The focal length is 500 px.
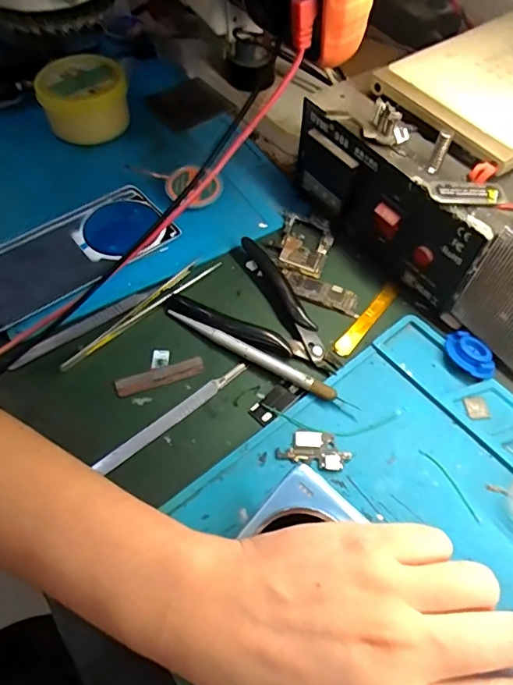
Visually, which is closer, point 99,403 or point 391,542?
point 391,542

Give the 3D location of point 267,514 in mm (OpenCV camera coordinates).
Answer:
(6, 87, 251)

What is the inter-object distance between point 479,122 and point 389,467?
0.213 metres

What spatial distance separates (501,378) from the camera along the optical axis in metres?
0.325

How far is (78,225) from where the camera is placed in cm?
38.7

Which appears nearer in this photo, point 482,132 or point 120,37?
point 482,132

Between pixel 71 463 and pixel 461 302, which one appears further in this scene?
pixel 461 302

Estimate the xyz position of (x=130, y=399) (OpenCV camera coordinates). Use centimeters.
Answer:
(-7.9, 3.6, 31.1)

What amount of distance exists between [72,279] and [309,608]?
267 mm

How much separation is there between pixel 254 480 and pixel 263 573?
77mm

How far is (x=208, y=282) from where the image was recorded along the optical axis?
0.366 m

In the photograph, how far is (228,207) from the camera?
402 mm

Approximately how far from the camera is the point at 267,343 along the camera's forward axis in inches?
13.10

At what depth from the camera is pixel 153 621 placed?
7.78 inches

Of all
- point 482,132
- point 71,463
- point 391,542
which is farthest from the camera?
point 482,132

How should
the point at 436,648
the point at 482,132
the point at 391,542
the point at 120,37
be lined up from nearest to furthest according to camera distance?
the point at 436,648 → the point at 391,542 → the point at 482,132 → the point at 120,37

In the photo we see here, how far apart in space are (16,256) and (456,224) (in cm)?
31.1

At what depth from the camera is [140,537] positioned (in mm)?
213

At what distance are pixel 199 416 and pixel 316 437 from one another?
7.3 centimetres

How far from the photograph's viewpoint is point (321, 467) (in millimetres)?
289

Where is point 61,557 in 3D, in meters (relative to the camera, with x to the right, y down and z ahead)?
(-0.081, 0.090, 0.208)

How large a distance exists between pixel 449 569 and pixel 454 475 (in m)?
0.087

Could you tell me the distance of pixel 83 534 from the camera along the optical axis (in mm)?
211
